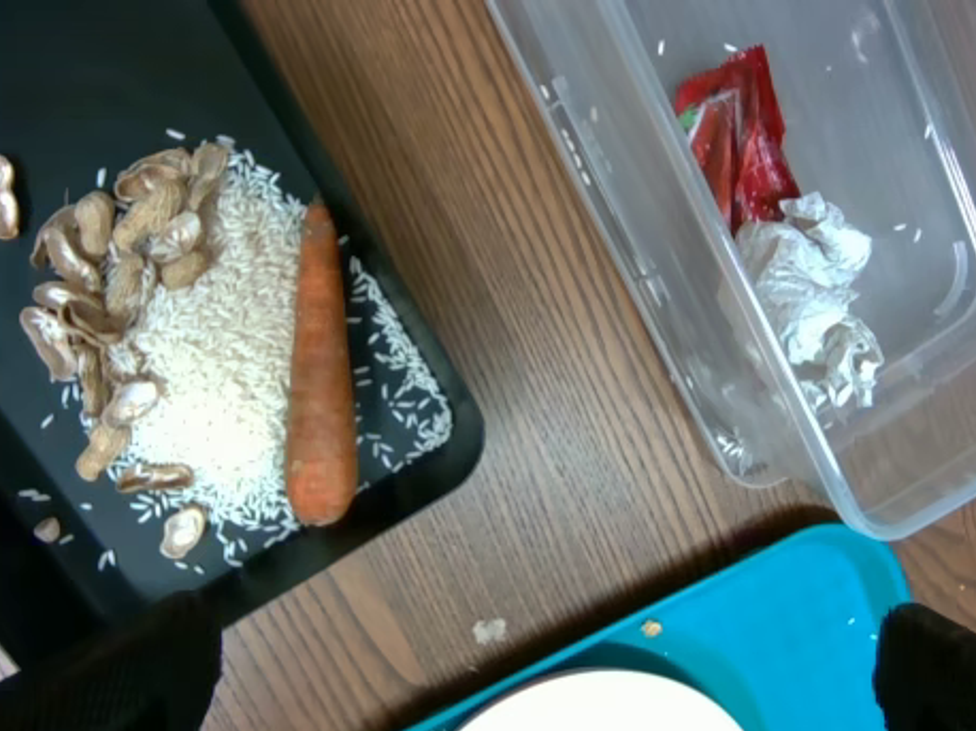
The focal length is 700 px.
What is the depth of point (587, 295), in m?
0.313
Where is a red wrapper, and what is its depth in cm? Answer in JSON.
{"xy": [740, 128], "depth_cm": 29.0}
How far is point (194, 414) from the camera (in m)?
0.274
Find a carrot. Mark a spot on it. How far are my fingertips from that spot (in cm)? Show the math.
Where the fingertips would meet: at (545, 631), depth ~ 9.5 cm
Carrot: at (314, 363), depth ~ 26.8 cm
Forward = object depth - fingertip depth = 26.8 - 9.5 = 17.3 cm
Right of the fingertips ~ -9.1 cm
Down from the fingertips ~ -4.3 cm
Total distance = sqrt(forward**2 + right**2 + down**2) = sqrt(17.3**2 + (-9.1)**2 + (-4.3)**2) = 20.0 cm
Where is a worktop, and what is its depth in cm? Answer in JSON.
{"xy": [570, 491], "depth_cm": 32.3}
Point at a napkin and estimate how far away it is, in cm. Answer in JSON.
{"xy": [815, 299], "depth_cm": 25.8}
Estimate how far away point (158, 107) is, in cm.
26.1
